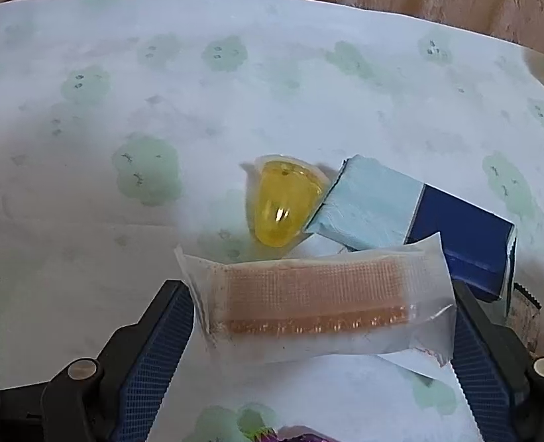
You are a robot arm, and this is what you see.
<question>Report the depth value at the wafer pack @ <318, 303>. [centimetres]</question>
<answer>10.1</answer>
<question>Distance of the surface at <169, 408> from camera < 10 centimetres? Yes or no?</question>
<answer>No</answer>
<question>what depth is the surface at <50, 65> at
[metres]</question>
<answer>0.332</answer>
